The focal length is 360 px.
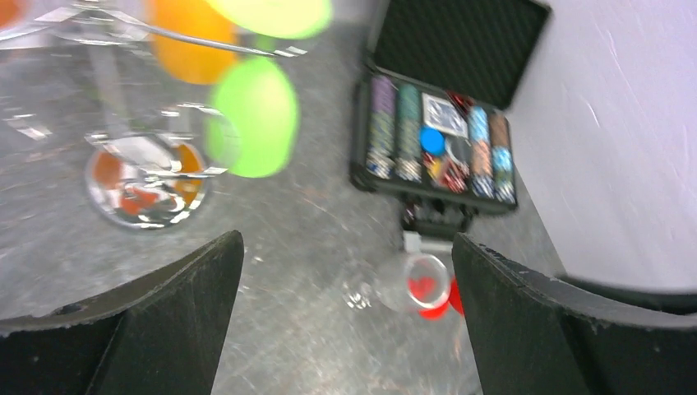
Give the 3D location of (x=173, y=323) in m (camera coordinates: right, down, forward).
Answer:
(-0.046, 0.032, 0.090)

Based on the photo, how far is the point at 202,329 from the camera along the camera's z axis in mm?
108

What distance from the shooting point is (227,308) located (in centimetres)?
13.2

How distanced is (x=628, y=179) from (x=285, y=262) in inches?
24.58

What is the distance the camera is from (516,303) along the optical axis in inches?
3.63

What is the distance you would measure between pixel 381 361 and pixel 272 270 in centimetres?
21.5

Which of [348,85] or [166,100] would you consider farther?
[348,85]

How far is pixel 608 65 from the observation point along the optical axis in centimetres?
61.9

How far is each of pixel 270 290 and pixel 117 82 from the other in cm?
36.5

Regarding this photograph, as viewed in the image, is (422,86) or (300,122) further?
(422,86)

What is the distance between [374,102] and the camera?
596 millimetres

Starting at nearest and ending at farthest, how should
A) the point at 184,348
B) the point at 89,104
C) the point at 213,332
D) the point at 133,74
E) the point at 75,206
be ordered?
the point at 184,348 < the point at 213,332 < the point at 75,206 < the point at 89,104 < the point at 133,74

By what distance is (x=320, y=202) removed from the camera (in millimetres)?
569

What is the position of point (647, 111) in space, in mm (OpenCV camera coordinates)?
(491, -146, 589)

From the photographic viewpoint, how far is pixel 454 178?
62.5 cm

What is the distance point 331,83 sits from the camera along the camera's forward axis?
2.120ft

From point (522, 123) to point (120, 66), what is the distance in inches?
30.21
